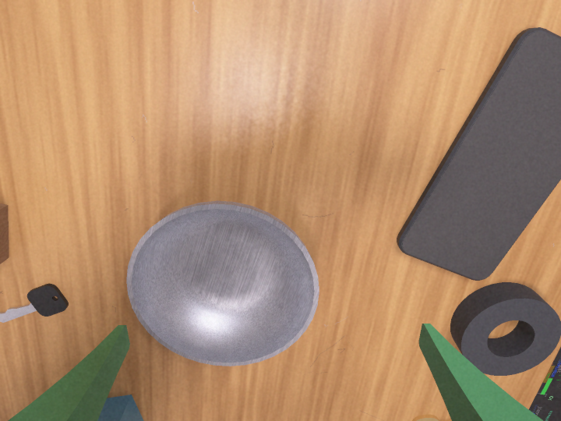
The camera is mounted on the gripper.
Input: I need the approach-axis distance from the fingertips to point x=552, y=295. Use centimetres.
Output: 12.1
Input: Tell me the along-axis distance from the gripper's tips to the phone. Use centimetres.
Output: 11.5
Input: how should u move the fingers to reach the roll of tape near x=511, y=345 (side, height, depth)
Use centimetres.
Output: right: 17.1; down: 11.0; forward: 11.1
Input: Looking down the gripper's axis, how far ahead of the tips is the key near x=39, y=303 (centimetres)?
Output: 12.4
